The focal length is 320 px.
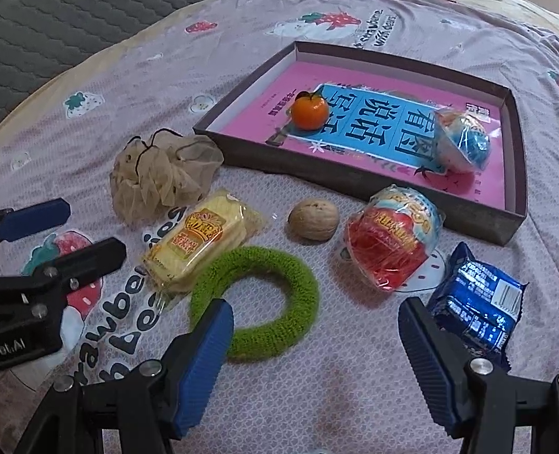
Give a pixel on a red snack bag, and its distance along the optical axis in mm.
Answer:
(391, 237), 170 mm

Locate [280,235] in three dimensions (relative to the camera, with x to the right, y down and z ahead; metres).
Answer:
(0.001, 0.006, 0.232)

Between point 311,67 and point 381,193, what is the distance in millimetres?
279

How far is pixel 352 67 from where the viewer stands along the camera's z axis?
0.378m

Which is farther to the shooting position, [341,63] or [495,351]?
[341,63]

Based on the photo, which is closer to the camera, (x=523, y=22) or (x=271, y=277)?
(x=271, y=277)

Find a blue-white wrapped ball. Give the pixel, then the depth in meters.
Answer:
(463,140), 0.215 meters

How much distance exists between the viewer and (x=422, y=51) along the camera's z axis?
41.1 cm

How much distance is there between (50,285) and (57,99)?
528mm

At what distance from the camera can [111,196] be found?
27.6 centimetres

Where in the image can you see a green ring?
(253, 305)

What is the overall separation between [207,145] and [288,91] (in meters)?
0.147

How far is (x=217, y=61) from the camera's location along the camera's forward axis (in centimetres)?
43.3

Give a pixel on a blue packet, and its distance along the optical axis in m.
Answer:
[477, 298], 0.160 m

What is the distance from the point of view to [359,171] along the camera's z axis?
0.231 meters

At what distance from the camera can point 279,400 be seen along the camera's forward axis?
15.5cm

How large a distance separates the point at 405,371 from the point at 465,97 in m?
0.335

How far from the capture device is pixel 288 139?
0.999ft

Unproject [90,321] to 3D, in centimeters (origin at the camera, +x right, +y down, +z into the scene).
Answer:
(-14.4, 7.0, 20.2)

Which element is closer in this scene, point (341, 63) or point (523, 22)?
point (341, 63)

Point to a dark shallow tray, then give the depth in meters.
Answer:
(353, 182), 0.243 meters

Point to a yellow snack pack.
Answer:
[202,242]

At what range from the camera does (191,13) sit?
25.01 inches
